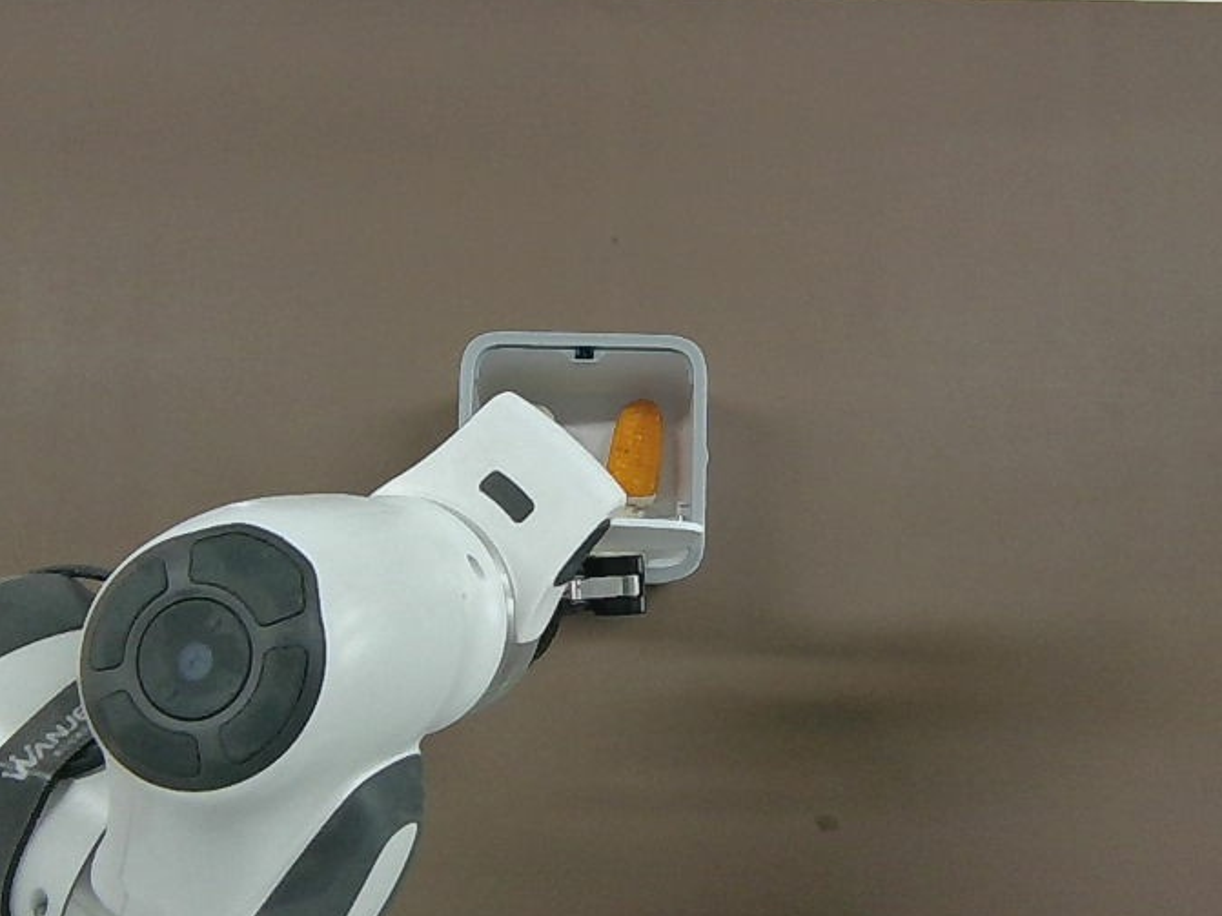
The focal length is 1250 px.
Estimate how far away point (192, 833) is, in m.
0.345
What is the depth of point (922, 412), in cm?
88.8
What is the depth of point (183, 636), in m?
0.335
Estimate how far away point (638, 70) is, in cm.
92.7
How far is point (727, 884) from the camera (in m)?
0.847
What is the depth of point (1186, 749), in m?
0.857
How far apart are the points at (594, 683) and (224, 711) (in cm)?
54.3
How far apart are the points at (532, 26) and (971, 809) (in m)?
0.644
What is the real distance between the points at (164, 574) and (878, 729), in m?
0.619
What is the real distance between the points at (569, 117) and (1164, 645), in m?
0.566
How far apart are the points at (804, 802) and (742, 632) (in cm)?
12.2
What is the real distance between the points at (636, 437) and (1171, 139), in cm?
46.2
